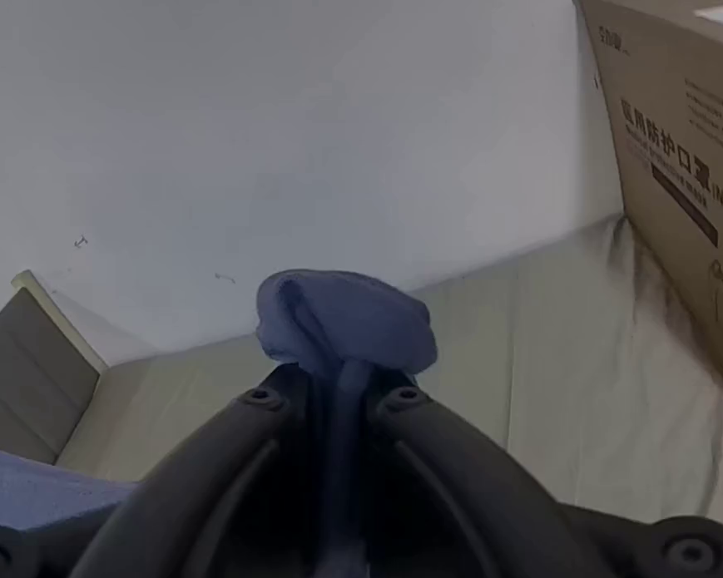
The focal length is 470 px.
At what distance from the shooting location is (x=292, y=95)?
82.6 centimetres

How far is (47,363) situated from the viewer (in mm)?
1141

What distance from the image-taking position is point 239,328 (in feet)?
4.003

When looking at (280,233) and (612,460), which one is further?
(280,233)

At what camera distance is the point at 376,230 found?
1.012 meters

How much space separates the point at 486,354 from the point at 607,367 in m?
0.222

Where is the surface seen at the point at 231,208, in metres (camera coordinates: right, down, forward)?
(-0.282, -0.170, 0.991)

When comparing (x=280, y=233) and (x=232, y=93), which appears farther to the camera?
(x=280, y=233)

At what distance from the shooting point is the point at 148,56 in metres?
0.777

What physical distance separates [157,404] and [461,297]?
774 millimetres

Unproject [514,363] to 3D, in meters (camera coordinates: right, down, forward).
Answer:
(0.268, 0.138, 0.816)

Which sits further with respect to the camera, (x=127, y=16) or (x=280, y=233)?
(x=280, y=233)

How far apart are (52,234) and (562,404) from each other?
3.988 feet

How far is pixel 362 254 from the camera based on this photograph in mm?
1053

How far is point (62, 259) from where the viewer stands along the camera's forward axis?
1.118 meters

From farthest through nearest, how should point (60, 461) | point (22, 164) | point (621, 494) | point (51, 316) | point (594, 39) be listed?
point (51, 316) → point (60, 461) → point (22, 164) → point (594, 39) → point (621, 494)

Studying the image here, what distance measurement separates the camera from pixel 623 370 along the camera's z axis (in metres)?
0.699

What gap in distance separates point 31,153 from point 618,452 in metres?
1.315

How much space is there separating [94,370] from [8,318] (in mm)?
325

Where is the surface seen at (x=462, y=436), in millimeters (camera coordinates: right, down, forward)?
(18, 27, 84)

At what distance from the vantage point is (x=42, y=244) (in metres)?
1.095

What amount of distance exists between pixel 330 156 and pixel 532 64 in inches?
17.00

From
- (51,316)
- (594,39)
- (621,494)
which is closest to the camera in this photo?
(621,494)
